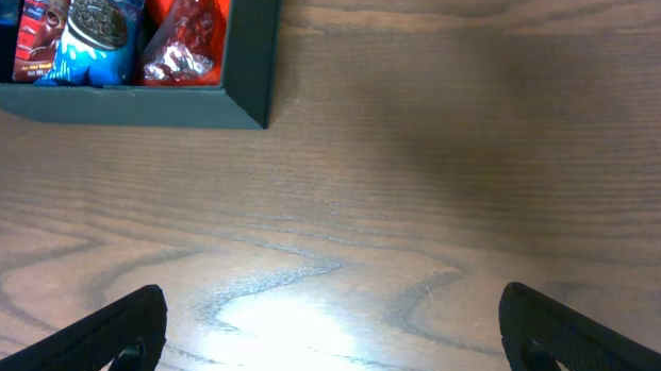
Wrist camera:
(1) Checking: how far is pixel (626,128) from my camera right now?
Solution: 9.5 inches
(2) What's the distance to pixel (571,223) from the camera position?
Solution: 9.3 inches
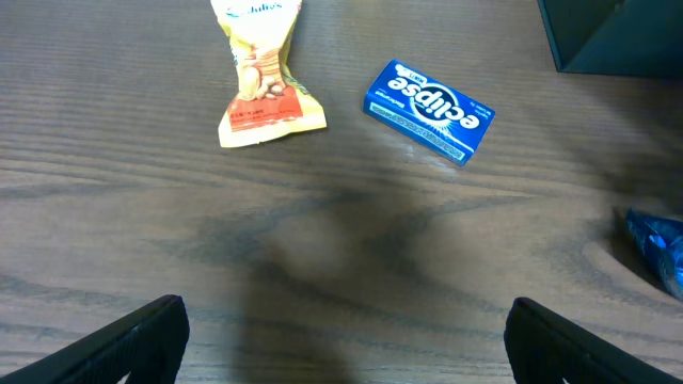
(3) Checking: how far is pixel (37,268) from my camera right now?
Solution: 7.5 inches
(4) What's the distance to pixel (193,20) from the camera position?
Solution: 10.5 inches
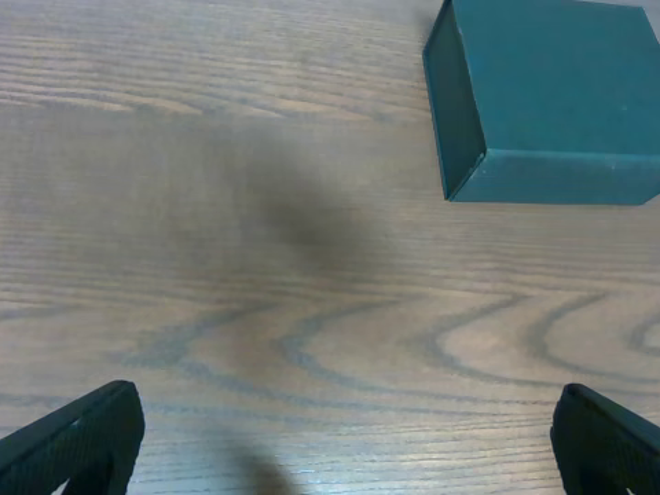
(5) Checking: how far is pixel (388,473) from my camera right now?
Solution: 12.6 inches
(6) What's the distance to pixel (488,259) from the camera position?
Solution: 15.6 inches
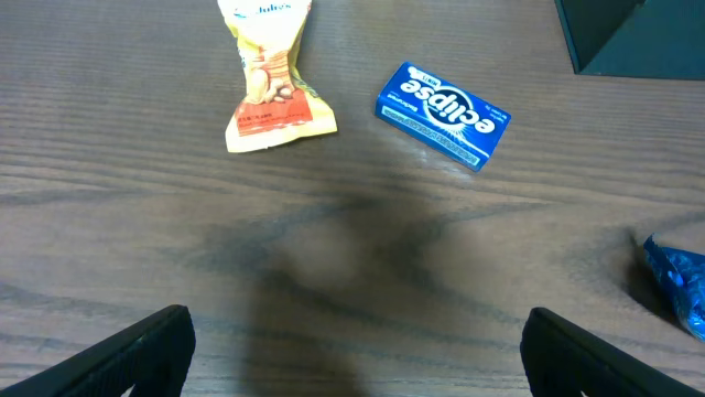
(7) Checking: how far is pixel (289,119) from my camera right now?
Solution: 8.3 inches
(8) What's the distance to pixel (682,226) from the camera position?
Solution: 8.6 inches
